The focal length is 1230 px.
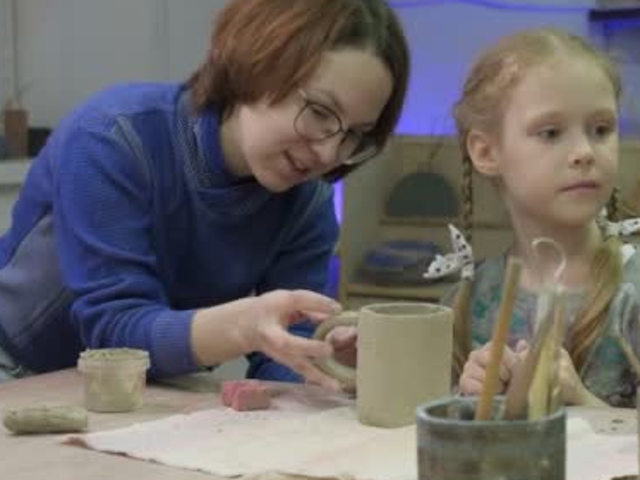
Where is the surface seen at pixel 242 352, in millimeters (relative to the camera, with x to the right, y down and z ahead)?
(-88, 129, 1419)

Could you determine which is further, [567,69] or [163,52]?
[163,52]

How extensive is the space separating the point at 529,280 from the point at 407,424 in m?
0.50

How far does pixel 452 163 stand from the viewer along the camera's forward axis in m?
4.28

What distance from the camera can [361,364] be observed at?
4.10ft

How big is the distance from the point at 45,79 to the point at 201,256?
181cm

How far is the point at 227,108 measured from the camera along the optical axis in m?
1.61

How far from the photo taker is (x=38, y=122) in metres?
3.31

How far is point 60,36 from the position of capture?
333cm

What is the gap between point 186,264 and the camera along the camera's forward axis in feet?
5.47

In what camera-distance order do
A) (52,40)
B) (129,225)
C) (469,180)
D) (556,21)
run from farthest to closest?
(556,21), (52,40), (469,180), (129,225)

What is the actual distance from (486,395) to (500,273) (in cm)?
101

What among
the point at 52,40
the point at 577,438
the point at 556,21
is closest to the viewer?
the point at 577,438

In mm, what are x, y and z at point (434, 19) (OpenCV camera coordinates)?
(451, -865, 4810)

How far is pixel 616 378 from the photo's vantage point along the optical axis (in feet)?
5.06

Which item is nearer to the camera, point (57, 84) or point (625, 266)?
point (625, 266)

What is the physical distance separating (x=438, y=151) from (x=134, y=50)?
1.24 meters

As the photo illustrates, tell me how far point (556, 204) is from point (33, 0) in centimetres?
208

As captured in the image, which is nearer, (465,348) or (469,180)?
(465,348)

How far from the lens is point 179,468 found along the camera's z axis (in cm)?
110

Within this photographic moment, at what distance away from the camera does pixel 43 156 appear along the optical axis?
1719mm

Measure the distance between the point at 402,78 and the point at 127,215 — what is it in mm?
388

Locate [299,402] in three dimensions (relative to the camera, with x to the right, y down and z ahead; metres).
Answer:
(-0.02, 0.18, 1.38)
